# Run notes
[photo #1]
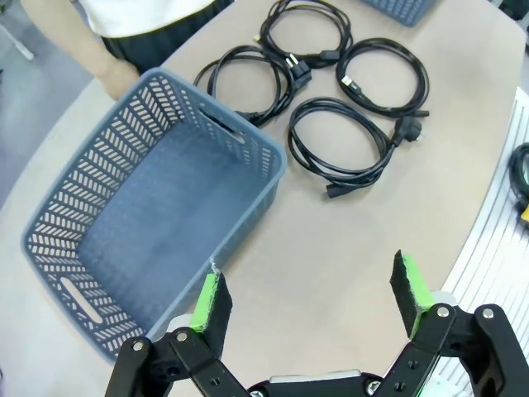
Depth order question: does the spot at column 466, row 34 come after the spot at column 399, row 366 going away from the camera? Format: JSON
{"result": true}
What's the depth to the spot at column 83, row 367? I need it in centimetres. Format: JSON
{"result_cm": 40.5}
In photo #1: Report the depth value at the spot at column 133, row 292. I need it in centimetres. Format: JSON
{"result_cm": 39.9}
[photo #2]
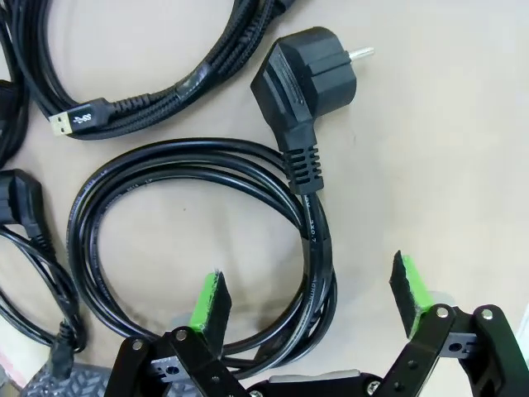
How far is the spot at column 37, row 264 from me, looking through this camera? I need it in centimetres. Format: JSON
{"result_cm": 16.6}
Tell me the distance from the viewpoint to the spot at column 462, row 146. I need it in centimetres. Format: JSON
{"result_cm": 14.2}
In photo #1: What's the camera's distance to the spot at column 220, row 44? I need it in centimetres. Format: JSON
{"result_cm": 49.4}
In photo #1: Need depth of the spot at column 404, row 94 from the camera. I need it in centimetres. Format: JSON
{"result_cm": 45.8}
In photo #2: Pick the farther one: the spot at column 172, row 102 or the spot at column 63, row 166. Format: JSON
{"result": "spot at column 63, row 166"}
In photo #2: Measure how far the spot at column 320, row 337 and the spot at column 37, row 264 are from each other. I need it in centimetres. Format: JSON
{"result_cm": 19.6}
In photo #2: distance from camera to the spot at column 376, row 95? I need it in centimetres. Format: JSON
{"result_cm": 13.7}
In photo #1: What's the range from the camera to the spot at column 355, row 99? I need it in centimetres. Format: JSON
{"result_cm": 44.5}
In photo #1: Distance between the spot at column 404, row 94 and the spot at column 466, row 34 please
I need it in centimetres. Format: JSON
{"result_cm": 29.7}
